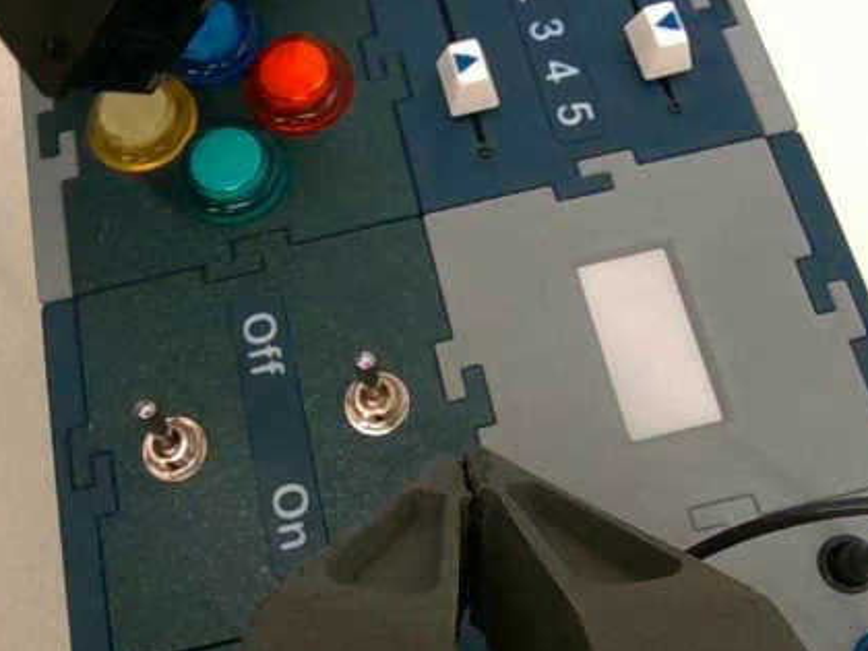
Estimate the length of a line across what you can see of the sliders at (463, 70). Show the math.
Real size ≈ 2.1 cm
Edges: (455, 41), (476, 113)
Apparent size = √((476 - 455)² + (113 - 41)²) = 75 px
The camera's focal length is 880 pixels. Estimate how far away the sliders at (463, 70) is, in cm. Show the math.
Distance from the camera = focal length · real size / apparent size = 880 · 2.1 / 75 = 24.6 cm
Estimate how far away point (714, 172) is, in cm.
24.6
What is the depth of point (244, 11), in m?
0.270
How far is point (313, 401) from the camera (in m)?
0.232
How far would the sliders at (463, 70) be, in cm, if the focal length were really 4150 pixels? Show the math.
Distance from the camera = focal length · real size / apparent size = 4150 · 2.1 / 75 = 116.2 cm
